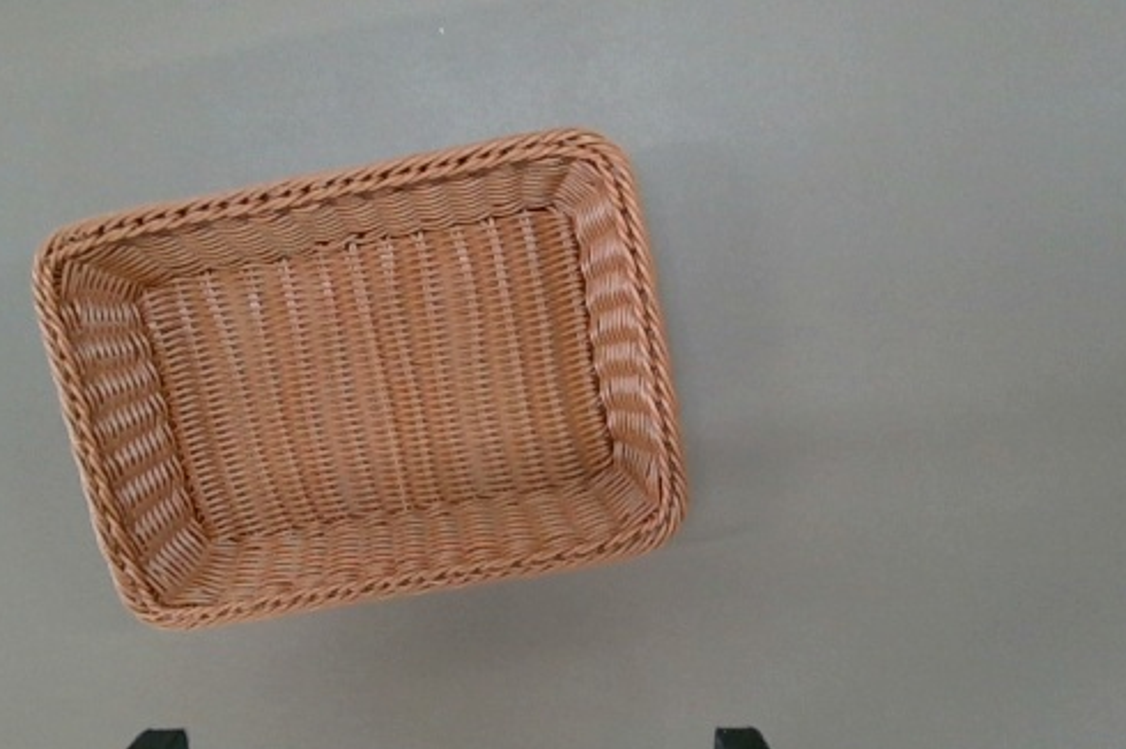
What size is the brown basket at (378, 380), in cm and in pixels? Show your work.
Actual size ≈ 34.3 cm
Edge pixels: (74, 441), (661, 329)
Apparent size = √((661 - 74)² + (441 - 329)²) = 598 px
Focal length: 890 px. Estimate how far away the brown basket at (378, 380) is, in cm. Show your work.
Depth = focal length × actual size / apparent size = 890 × 34.3 / 598 = 51.0 cm
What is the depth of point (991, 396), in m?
0.563
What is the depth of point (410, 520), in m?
0.572
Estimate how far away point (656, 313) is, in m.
0.496
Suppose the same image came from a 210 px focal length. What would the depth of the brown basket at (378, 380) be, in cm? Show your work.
Depth = focal length × actual size / apparent size = 210 × 34.3 / 598 = 12.0 cm
